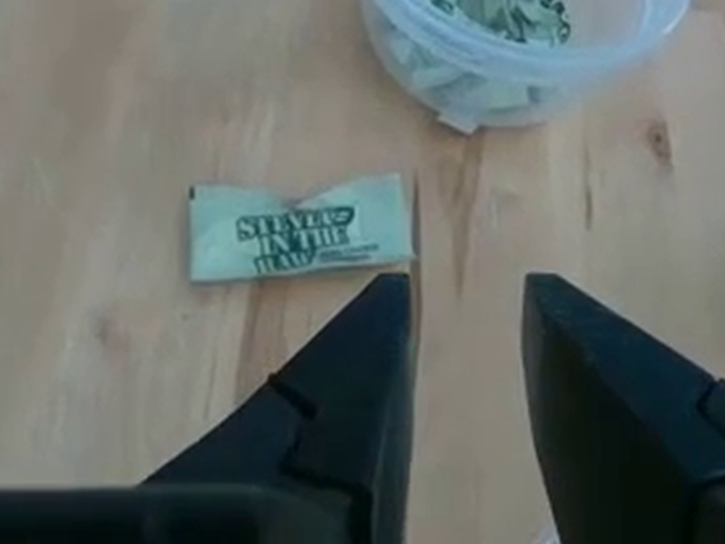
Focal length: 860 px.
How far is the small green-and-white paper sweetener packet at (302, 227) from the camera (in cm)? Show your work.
True size: about 6.2 cm
Edge pixels: (190, 235), (410, 220)
Size in the image = sqrt((410 - 190)^2 + (235 - 220)^2) = 221 px
Distance from the camera = focal length * true size / size in the image = 860 * 6.2 / 221 = 24.1 cm
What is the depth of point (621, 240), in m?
0.263
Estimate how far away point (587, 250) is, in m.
0.259
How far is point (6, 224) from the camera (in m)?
0.225
